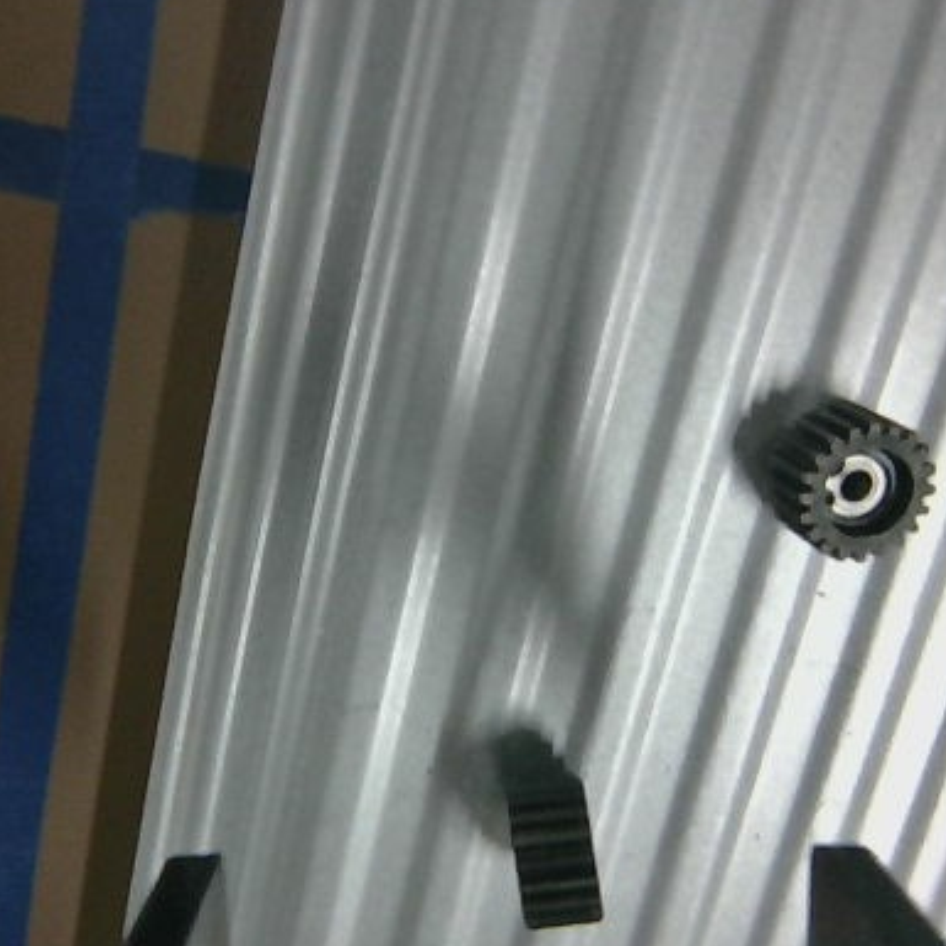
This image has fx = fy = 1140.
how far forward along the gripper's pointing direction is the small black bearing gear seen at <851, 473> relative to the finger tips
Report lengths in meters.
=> 0.013
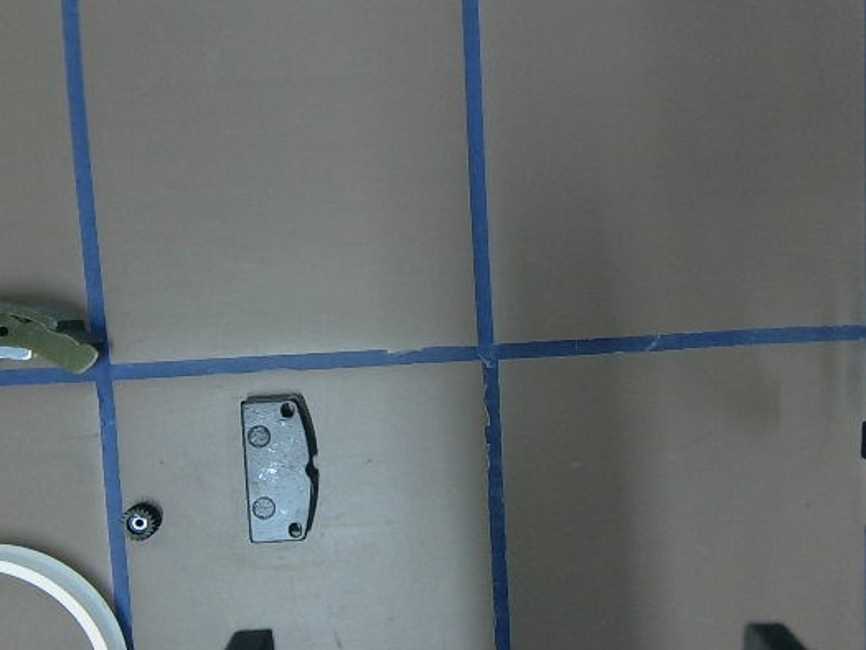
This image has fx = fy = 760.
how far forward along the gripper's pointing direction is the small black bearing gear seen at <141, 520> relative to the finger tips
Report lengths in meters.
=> 0.311
